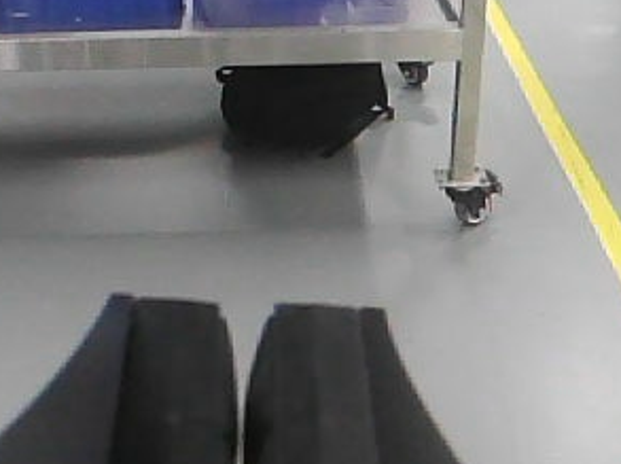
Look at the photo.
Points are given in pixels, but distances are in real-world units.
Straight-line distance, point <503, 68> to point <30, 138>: 1.17 meters.
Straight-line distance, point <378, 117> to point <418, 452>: 2.22 meters.
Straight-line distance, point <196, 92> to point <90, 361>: 2.39 meters.
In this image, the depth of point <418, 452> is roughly 0.10 meters.
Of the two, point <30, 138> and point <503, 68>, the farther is point <503, 68>.
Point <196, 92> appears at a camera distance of 2.45 meters.
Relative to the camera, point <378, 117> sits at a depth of 2.30 meters.
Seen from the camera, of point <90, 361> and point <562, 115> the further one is point <562, 115>.
